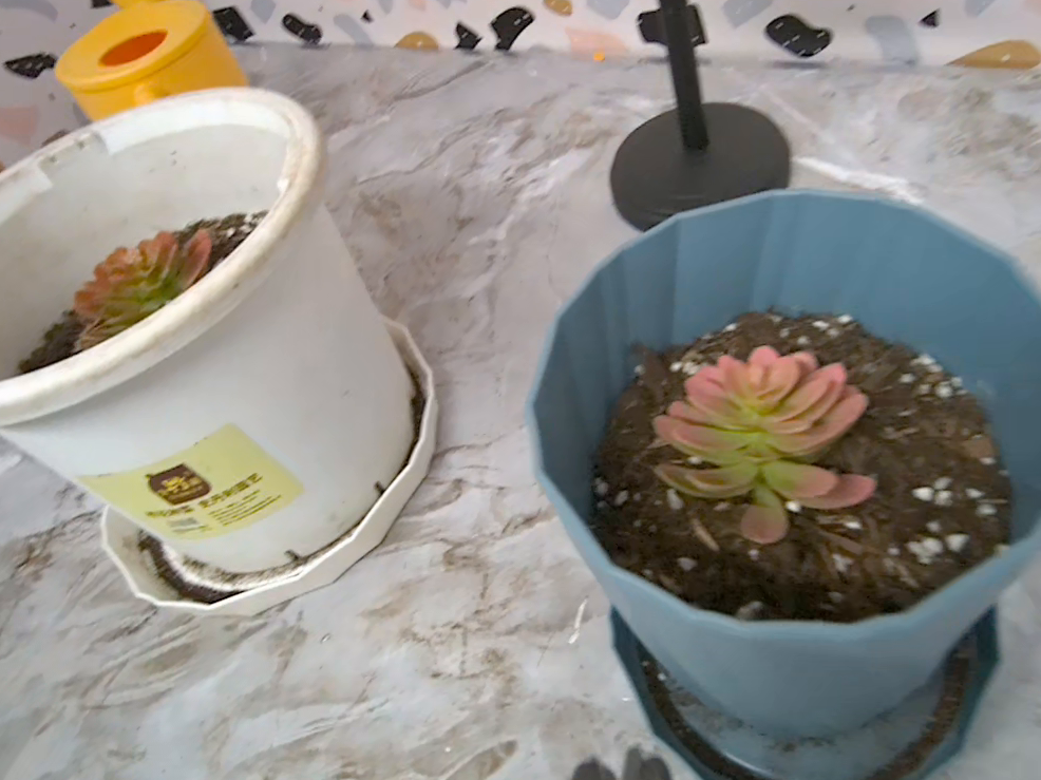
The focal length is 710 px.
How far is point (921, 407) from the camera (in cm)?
21.7
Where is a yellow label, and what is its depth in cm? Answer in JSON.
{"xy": [206, 492], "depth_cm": 25.3}
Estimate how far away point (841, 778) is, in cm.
23.3
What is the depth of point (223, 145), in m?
0.308
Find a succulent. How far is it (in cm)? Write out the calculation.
Location: (769, 408)
Edge pixels: (669, 486), (865, 396)
Span in the image = √((865 - 669)² + (486 - 396)²) = 216 px
Physical span ≈ 6.1 cm
Distance = focal length · physical span / span in the image = 710 · 6.1 / 216 = 20.1 cm
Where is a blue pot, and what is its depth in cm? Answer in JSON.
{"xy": [782, 250], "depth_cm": 23.6}
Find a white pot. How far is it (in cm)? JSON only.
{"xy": [233, 421], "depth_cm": 24.3}
